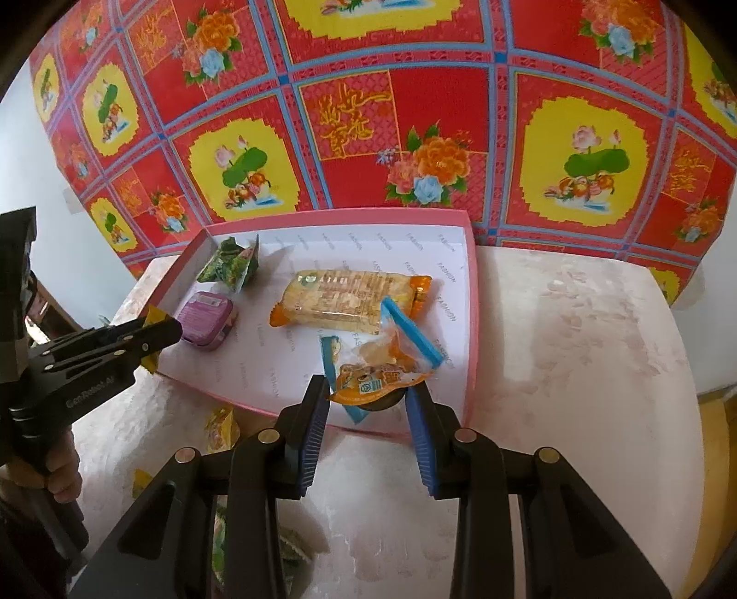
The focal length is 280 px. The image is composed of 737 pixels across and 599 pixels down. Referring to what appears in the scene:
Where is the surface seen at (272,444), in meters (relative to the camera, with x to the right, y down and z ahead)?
(-0.028, 0.039, 0.071)

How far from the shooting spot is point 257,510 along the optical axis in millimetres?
48

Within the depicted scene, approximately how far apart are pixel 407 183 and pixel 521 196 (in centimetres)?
9.2

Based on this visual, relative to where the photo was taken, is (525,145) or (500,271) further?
(500,271)

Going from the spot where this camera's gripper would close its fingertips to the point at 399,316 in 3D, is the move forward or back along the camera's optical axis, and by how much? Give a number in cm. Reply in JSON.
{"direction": "forward", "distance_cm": 3.9}

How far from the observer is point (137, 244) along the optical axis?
32.2 centimetres

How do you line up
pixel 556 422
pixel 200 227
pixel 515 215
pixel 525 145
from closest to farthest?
pixel 556 422 → pixel 525 145 → pixel 515 215 → pixel 200 227

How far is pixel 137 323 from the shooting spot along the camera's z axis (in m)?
0.161

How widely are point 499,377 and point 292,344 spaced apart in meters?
0.139

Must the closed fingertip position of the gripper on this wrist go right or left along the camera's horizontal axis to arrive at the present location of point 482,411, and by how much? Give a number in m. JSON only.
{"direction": "right", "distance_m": 0.063}

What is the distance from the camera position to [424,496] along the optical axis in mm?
120

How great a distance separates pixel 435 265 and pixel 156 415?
0.261 meters

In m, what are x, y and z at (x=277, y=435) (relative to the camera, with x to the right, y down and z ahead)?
(-0.028, 0.038, 0.075)

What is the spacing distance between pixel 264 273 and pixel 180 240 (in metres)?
0.170

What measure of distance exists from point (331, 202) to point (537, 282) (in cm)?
18.4

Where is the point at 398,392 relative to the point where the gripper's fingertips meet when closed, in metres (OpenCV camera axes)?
(0.011, -0.002, -0.017)

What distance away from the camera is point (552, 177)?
165 mm

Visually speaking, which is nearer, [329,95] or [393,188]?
[329,95]

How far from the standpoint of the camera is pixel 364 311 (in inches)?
6.87

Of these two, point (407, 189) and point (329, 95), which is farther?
point (407, 189)

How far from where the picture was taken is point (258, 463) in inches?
2.49

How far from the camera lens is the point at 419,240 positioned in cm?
23.7

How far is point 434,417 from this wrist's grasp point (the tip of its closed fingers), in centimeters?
4.7

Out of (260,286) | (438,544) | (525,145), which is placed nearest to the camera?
(438,544)

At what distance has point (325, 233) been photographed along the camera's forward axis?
0.840ft

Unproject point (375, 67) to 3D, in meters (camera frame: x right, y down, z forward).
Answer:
(0.004, -0.158, 0.135)

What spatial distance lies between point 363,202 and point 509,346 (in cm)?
16.2
